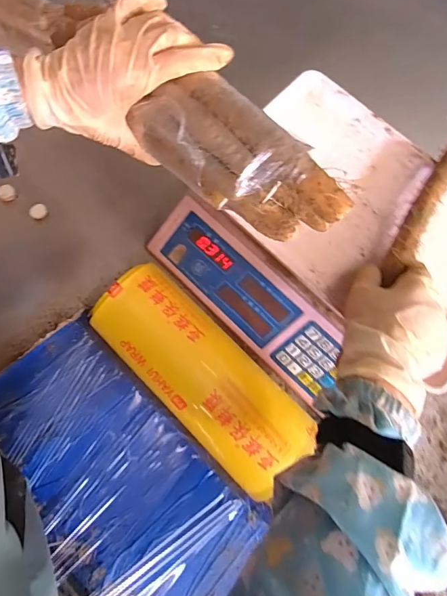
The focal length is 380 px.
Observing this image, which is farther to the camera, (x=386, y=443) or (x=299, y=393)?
(x=299, y=393)

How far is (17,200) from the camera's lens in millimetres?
500

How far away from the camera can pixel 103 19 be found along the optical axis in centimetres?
26.6

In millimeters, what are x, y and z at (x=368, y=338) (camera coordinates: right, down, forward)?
(117, 28, 353)

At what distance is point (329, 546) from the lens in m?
0.27

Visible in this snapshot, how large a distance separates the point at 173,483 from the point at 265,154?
1.159 ft

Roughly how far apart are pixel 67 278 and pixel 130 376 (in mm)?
168

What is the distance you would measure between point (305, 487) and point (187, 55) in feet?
1.04

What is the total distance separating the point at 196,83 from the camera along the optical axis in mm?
287

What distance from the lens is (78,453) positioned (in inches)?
16.79

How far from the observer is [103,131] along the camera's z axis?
0.985 feet

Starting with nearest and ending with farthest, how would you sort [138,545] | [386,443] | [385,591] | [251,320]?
[385,591]
[386,443]
[138,545]
[251,320]

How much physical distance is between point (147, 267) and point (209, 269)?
0.09 metres

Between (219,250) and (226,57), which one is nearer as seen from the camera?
(226,57)

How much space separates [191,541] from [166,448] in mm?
85

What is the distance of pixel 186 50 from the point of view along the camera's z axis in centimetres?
26.9

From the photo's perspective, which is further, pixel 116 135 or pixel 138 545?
pixel 138 545

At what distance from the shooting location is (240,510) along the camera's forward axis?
1.485 feet

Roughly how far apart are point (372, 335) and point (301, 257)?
0.12 m

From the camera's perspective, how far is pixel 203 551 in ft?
1.43

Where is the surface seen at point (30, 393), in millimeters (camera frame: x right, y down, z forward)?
(-214, 100, 422)

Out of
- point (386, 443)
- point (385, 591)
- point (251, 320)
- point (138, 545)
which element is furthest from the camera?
point (251, 320)

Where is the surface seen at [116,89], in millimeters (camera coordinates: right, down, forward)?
(-83, -164, 268)
